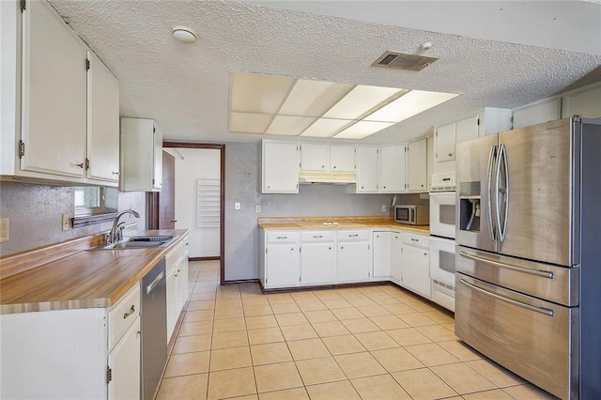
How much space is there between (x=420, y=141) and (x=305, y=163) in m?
1.65

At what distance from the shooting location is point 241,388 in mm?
2000

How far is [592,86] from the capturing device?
2.23m

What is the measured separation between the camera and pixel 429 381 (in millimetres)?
2078

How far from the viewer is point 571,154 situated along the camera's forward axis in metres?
1.81

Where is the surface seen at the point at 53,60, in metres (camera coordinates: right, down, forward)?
(-1.13, -0.64, 1.35)

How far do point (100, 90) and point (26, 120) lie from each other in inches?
29.5

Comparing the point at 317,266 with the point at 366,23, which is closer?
the point at 366,23

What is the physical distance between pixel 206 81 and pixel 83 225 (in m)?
1.41

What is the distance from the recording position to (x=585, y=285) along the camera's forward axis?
1.84 metres

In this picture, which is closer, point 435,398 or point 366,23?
point 366,23

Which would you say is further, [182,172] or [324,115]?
[182,172]

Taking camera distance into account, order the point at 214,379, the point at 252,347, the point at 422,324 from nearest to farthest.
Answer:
the point at 214,379 < the point at 252,347 < the point at 422,324

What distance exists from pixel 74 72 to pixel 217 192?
175 inches

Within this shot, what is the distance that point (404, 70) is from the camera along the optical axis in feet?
6.47

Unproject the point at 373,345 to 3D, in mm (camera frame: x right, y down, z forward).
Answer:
(634, 1263, 2586)

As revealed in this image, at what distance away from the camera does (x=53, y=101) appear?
4.44 feet

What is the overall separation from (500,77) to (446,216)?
1.51m

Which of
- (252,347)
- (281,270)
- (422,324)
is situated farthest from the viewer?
(281,270)

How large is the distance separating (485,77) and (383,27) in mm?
1079

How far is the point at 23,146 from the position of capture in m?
1.17

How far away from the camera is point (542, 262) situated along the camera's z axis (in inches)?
76.0

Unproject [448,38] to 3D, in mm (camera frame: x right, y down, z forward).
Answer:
(793, -864, 1593)
